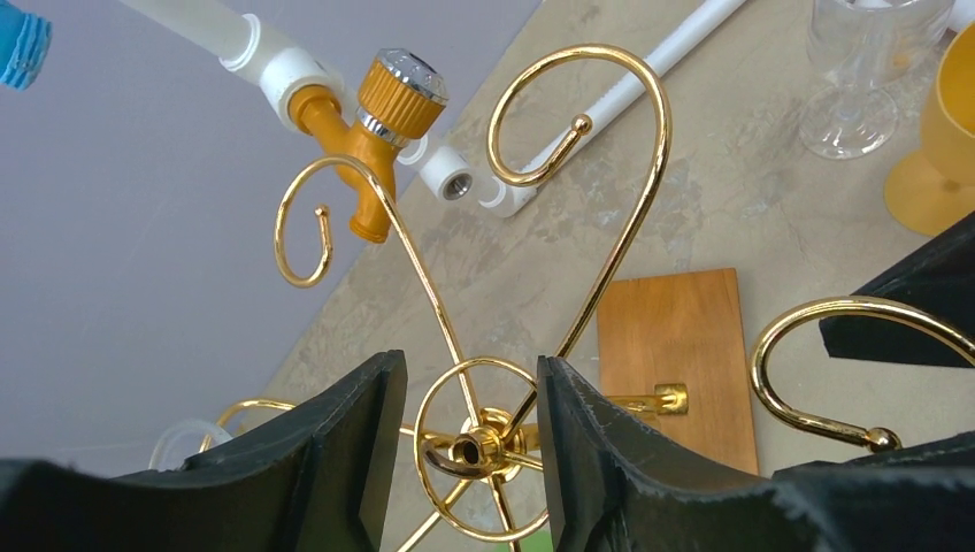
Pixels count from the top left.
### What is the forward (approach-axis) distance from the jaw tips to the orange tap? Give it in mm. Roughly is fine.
Roughly 128 mm ahead of the tips.

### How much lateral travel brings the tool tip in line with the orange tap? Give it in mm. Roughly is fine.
Best guess: 34 mm left.

